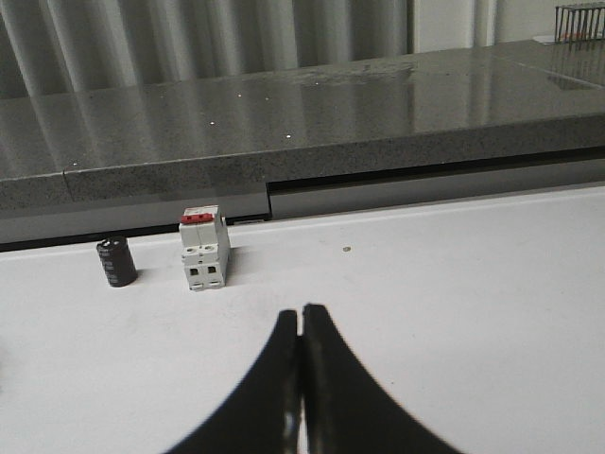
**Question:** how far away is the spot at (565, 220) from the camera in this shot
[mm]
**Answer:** Depth: 515mm.

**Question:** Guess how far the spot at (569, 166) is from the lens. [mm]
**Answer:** About 578mm.

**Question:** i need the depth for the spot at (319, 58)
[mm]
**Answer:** 1051mm.

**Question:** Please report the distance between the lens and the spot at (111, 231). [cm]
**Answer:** Estimated at 59.5cm.

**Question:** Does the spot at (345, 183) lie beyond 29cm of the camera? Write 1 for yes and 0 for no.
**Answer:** 1

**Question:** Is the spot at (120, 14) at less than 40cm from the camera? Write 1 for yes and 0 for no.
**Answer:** 0

